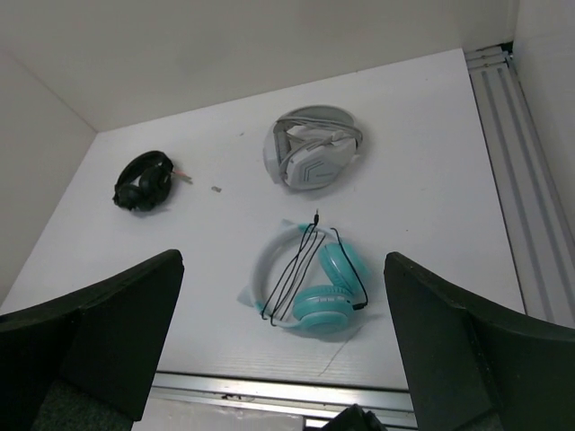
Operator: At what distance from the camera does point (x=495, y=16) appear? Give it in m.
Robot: 0.71 m
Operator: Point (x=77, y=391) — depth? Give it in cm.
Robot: 8 cm
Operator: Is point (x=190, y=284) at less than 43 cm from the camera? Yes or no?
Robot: no
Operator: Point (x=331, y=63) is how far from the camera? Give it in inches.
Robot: 33 in
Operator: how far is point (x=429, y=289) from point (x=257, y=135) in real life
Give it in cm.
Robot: 79 cm
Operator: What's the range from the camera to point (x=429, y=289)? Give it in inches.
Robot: 4 in
